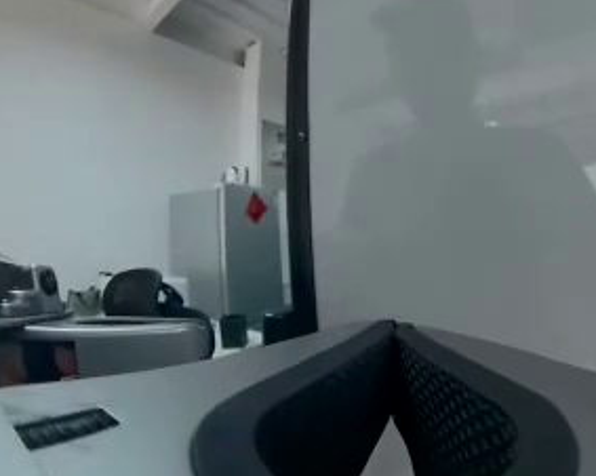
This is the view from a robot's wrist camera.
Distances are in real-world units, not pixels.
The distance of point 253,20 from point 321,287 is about 10.5 ft.
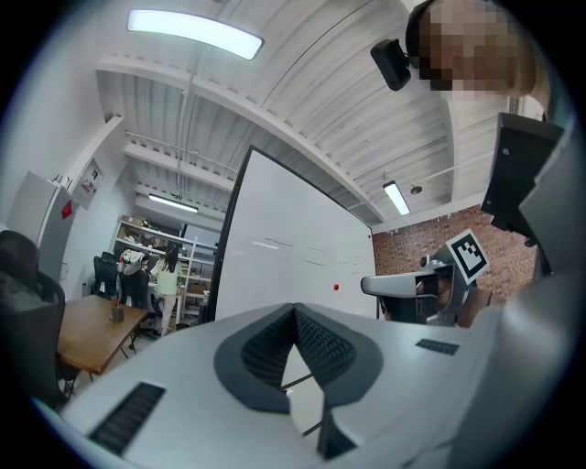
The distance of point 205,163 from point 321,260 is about 9.5 ft.
